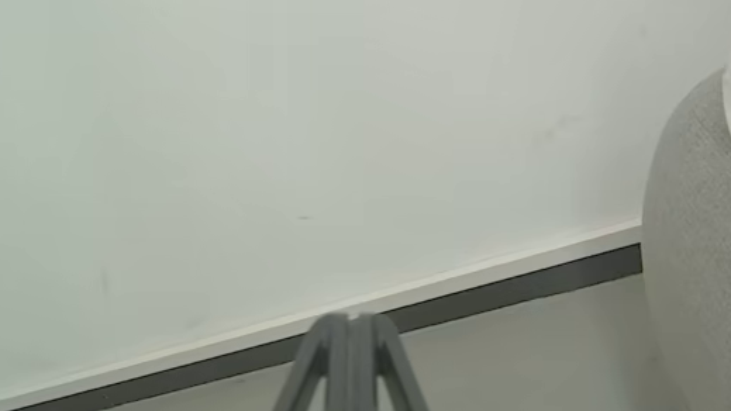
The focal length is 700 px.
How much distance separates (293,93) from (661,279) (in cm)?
41.2

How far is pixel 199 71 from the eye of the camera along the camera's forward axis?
0.73 m

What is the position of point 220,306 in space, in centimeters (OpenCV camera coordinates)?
(-18.7, 12.9, 87.2)

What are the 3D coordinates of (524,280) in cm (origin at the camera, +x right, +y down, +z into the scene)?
(18.7, 9.0, 81.7)

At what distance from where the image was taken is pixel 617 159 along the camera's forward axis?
74.7 cm

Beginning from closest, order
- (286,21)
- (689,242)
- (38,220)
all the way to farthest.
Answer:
(689,242) → (286,21) → (38,220)

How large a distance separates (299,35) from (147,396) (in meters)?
0.56

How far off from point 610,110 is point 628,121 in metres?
0.02

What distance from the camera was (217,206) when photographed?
31.53 inches

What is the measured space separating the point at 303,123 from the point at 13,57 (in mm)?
304

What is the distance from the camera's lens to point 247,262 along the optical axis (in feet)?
2.74

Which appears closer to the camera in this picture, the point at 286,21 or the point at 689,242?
the point at 689,242

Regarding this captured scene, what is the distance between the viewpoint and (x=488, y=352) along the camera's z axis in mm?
787

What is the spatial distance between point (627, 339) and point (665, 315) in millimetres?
270

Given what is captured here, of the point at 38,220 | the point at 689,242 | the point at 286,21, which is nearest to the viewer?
the point at 689,242

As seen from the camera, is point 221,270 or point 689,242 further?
point 221,270

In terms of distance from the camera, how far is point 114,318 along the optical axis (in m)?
0.89

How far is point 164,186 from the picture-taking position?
31.16 inches

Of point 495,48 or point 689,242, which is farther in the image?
point 495,48

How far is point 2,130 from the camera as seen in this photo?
0.77m

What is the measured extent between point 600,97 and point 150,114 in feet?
1.54

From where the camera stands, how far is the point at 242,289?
856mm

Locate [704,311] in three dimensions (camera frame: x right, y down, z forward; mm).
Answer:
(189, 59, 380)
